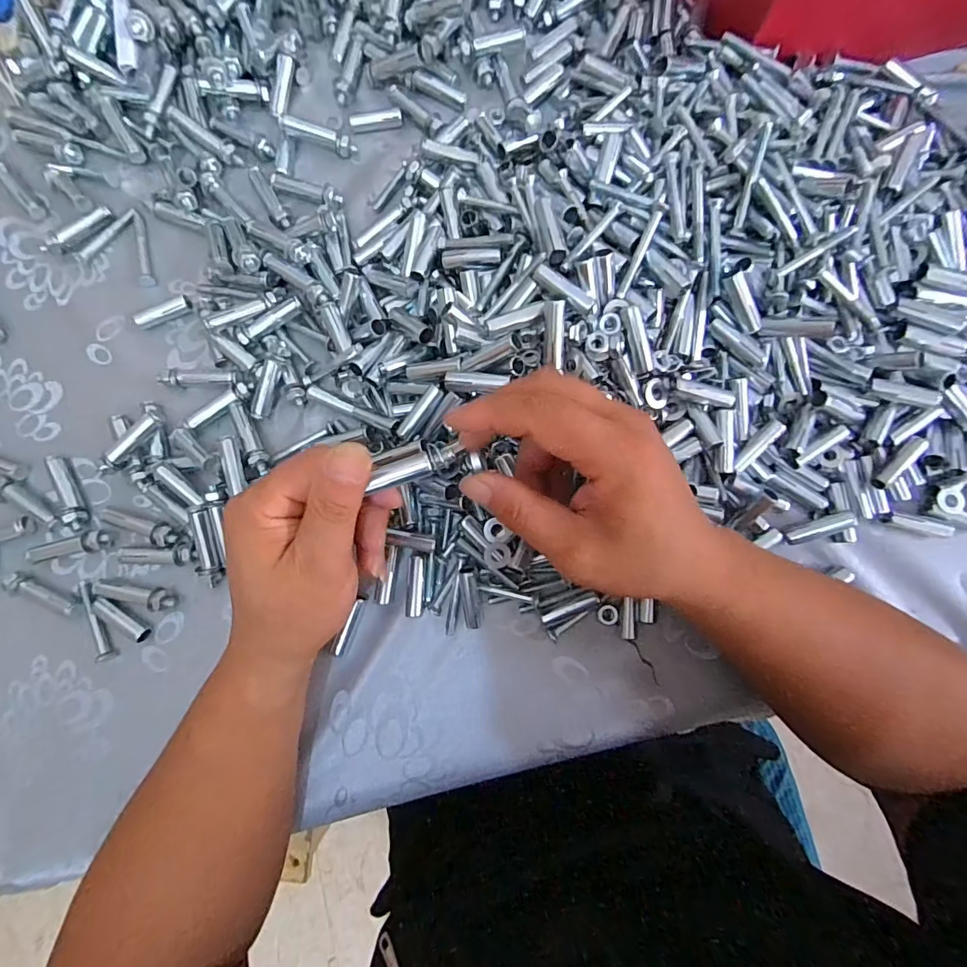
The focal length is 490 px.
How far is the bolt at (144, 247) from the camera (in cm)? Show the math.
Endpoints: (136, 209), (149, 286)
True size ≈ 5.7 cm
Apparent size = sqrt((149 - 136)^2 + (286 - 209)^2) = 78 px
Distance = focal length * true size / apparent size = 490 * 5.7 / 78 = 35.8 cm
